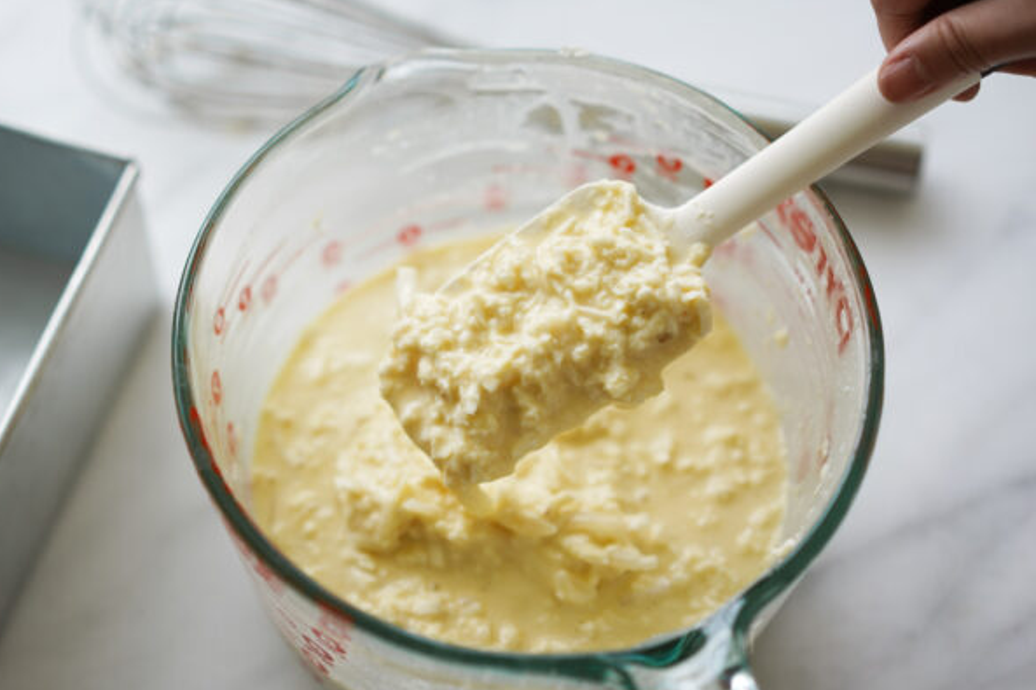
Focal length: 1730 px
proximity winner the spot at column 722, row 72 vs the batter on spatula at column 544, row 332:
The batter on spatula at column 544, row 332
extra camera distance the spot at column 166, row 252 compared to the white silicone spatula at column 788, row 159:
15.4 centimeters
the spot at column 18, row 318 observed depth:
56.7 centimeters
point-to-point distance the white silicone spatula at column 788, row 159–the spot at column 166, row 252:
23.5 centimeters
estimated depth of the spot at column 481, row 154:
55.0 centimeters
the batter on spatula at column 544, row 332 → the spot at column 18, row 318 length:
21.5 centimeters
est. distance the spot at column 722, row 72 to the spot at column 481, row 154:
11.3 centimeters
